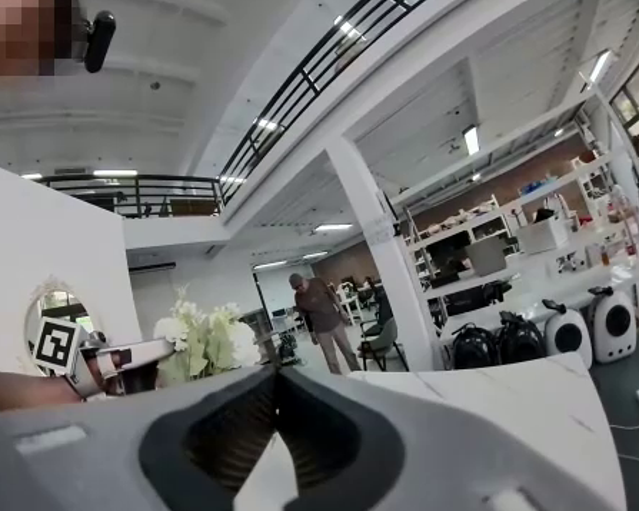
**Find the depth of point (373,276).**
Roughly 592 centimeters from the viewpoint.

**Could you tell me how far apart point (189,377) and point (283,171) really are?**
Just about 251 centimeters.

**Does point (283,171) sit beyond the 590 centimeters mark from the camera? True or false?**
False.

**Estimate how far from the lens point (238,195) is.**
Approximately 294 centimeters.

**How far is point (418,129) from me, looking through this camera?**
It's roughly 267 centimeters from the lens.

